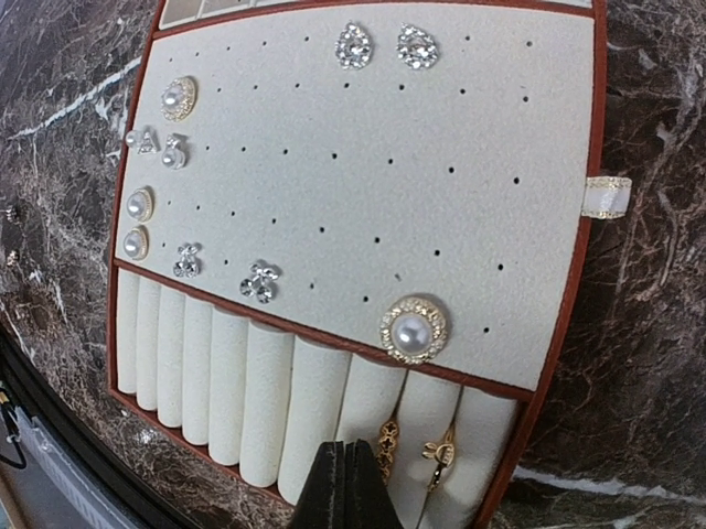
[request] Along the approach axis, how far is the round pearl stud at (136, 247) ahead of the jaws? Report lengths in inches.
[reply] 1.9 inches
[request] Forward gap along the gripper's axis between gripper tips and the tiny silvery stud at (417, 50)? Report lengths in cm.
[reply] 3.1 centimeters
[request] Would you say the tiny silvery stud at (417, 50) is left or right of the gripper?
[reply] right
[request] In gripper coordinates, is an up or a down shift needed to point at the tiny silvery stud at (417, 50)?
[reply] up
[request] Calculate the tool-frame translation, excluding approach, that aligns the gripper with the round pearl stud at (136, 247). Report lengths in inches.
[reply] 2.9 inches left, 1.6 inches up
